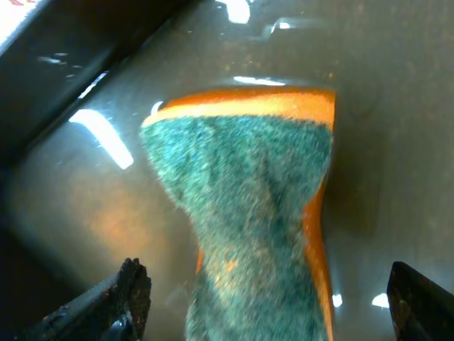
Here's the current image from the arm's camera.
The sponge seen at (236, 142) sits 4cm from the gripper's fingertips.
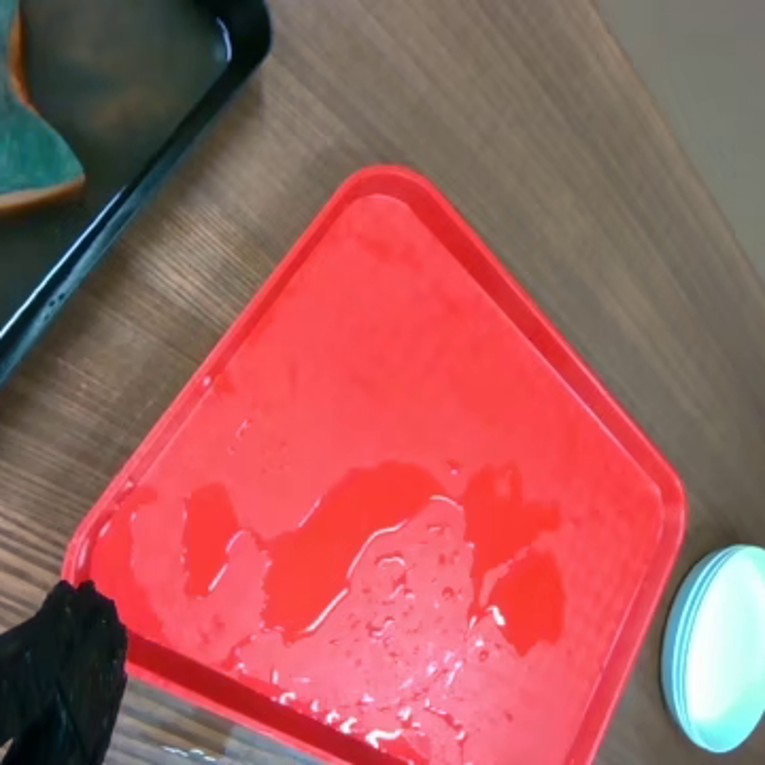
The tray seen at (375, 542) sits 32cm from the gripper's fingertips.
